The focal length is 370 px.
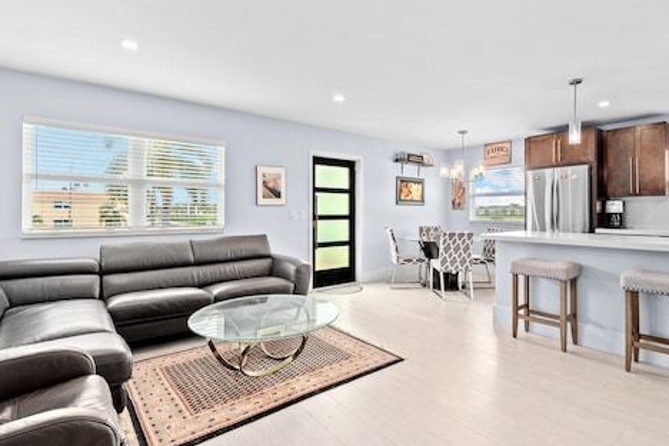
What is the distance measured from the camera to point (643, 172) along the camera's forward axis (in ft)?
14.7

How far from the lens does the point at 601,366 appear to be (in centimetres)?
273

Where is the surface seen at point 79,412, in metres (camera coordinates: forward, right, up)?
(1.15, -0.74, -0.55)

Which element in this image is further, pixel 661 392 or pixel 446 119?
pixel 446 119

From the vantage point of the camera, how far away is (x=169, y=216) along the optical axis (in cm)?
428

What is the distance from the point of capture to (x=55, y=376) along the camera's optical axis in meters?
1.72

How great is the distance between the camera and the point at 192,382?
266cm

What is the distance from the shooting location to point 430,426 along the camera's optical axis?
6.71ft

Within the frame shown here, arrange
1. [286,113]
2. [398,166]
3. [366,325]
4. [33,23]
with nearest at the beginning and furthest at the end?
[33,23]
[366,325]
[286,113]
[398,166]

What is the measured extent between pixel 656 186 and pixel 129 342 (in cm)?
609

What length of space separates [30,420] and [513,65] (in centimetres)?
365

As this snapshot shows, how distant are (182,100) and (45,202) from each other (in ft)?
5.50

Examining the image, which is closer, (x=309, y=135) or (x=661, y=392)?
(x=661, y=392)

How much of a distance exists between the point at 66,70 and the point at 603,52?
4.60 metres

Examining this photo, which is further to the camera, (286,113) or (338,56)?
(286,113)

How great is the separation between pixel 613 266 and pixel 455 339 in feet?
4.85

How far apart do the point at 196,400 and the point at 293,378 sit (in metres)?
0.63

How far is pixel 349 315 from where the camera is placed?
13.9 feet

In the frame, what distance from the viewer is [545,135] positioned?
5176 mm

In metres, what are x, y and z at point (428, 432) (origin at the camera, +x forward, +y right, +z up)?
(2.00, 0.51, -1.11)

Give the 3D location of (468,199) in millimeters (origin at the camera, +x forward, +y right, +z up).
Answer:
(7049, 2642, 474)

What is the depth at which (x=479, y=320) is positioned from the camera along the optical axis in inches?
155

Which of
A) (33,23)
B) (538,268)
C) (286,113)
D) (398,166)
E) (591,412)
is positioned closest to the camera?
(591,412)
